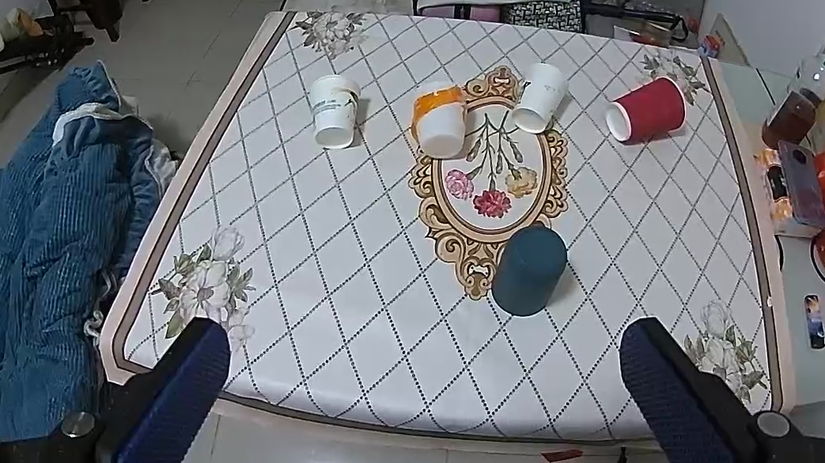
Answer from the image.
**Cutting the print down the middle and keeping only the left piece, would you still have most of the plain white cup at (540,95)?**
no

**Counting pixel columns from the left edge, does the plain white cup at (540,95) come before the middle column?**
no

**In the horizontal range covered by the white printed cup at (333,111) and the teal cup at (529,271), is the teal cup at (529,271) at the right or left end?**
right

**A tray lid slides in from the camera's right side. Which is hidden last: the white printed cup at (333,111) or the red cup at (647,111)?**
the white printed cup

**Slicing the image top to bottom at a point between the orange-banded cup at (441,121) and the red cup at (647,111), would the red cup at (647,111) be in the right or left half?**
right

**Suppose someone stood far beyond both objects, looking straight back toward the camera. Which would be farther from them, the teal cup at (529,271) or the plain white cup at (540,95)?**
the teal cup

